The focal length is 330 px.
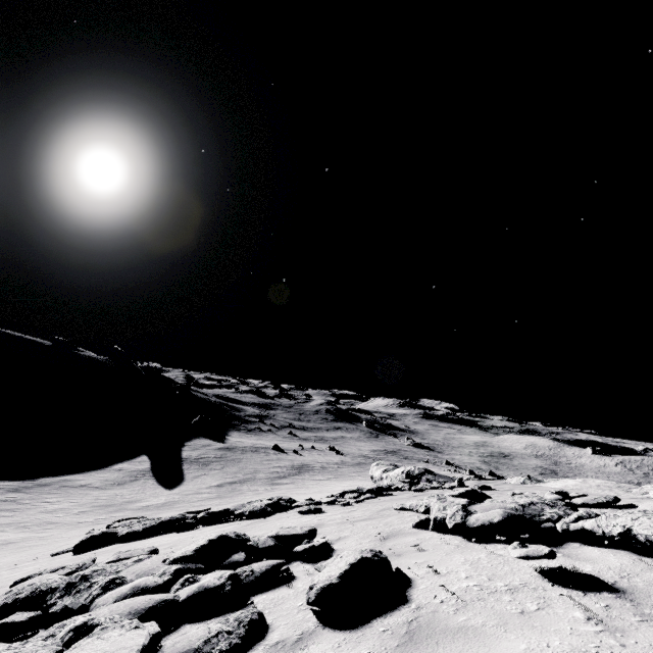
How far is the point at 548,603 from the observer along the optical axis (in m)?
3.19

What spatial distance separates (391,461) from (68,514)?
190 ft

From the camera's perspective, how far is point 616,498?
848cm

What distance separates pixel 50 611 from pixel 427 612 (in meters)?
6.06

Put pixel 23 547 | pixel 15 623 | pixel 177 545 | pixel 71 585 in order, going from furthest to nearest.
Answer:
pixel 23 547 > pixel 177 545 > pixel 71 585 > pixel 15 623

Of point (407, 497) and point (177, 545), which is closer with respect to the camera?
point (177, 545)

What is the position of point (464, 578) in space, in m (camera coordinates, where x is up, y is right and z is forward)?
(-3.05, 1.68, 3.96)

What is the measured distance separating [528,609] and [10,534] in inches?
1264

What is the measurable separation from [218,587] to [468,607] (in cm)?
334

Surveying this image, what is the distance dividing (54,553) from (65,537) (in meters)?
12.2

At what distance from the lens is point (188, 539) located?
10.1 metres

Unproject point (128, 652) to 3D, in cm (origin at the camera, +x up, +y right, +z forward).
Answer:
(-271, -165, 271)

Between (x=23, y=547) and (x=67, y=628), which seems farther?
(x=23, y=547)

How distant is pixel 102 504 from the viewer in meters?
30.5

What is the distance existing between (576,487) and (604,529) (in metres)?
19.5

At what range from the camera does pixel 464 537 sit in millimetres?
5945

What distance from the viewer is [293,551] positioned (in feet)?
21.9

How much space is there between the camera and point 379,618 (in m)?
3.36

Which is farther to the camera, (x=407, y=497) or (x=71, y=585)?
(x=407, y=497)

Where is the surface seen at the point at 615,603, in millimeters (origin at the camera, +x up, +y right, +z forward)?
(-2645, 2762, 3117)

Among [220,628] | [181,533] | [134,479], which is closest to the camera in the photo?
[220,628]

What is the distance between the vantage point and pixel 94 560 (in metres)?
8.07

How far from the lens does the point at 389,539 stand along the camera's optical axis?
6508 millimetres
